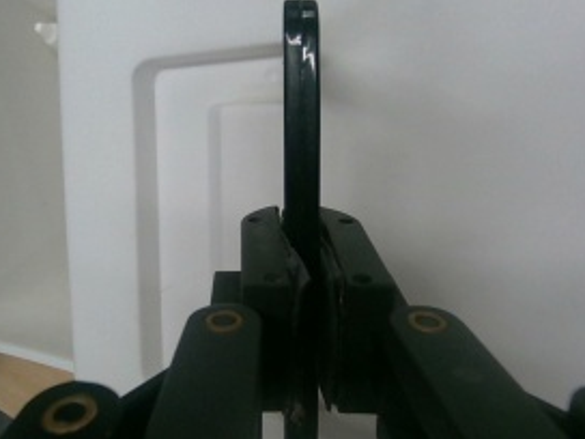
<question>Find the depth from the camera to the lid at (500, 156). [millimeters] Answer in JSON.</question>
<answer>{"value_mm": 148}</answer>
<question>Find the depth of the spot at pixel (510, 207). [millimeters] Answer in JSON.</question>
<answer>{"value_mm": 149}</answer>
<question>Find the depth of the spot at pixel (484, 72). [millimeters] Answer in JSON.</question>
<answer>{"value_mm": 147}</answer>
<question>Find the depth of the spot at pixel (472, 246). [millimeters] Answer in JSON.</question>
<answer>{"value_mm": 144}</answer>
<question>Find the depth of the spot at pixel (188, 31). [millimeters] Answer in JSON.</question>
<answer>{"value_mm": 162}</answer>
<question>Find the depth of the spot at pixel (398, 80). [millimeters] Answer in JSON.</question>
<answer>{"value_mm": 151}</answer>
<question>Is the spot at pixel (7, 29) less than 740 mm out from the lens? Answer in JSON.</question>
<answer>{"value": true}</answer>
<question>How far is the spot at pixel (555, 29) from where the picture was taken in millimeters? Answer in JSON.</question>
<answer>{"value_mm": 140}</answer>
